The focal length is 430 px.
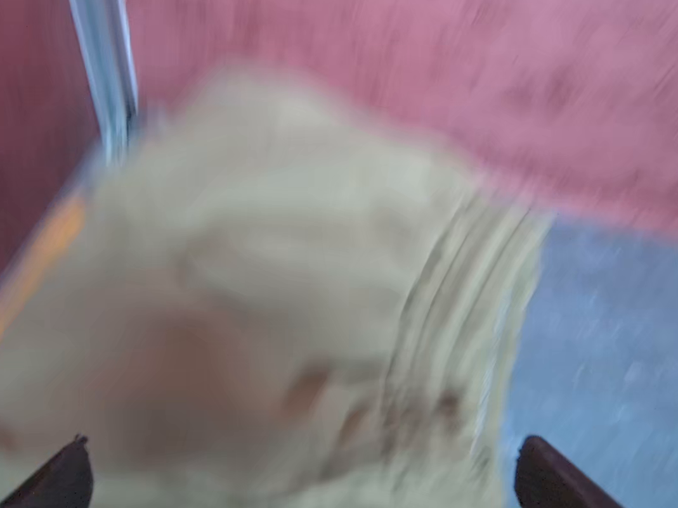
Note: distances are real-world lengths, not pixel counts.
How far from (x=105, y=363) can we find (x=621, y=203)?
551mm

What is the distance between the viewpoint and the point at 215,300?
0.751 feet

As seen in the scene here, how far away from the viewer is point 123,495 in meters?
0.201

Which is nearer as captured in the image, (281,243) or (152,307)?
(152,307)

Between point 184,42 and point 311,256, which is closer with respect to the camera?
point 311,256

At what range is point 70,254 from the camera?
0.719ft

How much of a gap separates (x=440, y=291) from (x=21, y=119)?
35.5 cm

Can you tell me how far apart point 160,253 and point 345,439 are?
0.443ft

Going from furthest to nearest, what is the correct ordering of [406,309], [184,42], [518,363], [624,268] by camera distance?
[624,268], [184,42], [518,363], [406,309]

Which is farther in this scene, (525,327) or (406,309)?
(525,327)

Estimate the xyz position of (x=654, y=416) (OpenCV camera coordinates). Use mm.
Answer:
(256, 122, 383)

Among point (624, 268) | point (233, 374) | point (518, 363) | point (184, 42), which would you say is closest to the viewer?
point (233, 374)

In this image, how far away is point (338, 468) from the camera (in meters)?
0.202

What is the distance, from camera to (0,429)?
0.179m

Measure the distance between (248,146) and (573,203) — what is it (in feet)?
1.395

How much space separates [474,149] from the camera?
0.482 m

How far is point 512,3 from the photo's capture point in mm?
362

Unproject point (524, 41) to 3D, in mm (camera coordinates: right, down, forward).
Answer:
(165, -179, 387)

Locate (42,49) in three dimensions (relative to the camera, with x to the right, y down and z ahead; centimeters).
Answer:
(-25.5, -16.4, 33.5)

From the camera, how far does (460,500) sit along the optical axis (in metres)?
0.255

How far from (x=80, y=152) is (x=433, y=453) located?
1.429ft

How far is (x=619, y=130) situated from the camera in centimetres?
44.6

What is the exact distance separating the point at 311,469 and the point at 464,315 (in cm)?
10.4
